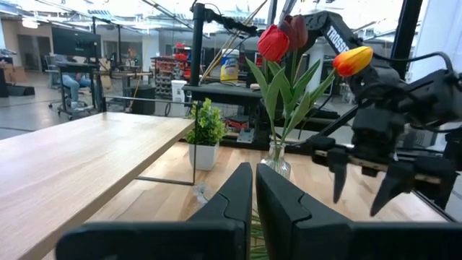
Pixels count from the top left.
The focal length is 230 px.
Q: Is the orange tulip seen at <351, 61> on the left or right of the gripper as seen in the photo?
A: I'm going with right.
Q: Sighting down the gripper, is the red tulip seen at <273, 42> within 0.031 m of that line? Yes or no?
A: no
Q: Along the gripper's pointing direction, would the orange tulip seen at <351, 61> lie beyond a 0.43 m advance? Yes or no?
A: no
Q: Quick check: fingertips to the red tulip seen at <273, 42>, along the approach axis, how far? Measure in m.
A: 0.235 m along the approach axis.
Q: From the gripper's perspective, how far above or below its aim is the orange tulip seen at <351, 61>? Measure in m.
A: The orange tulip seen at <351, 61> is 0.038 m up.
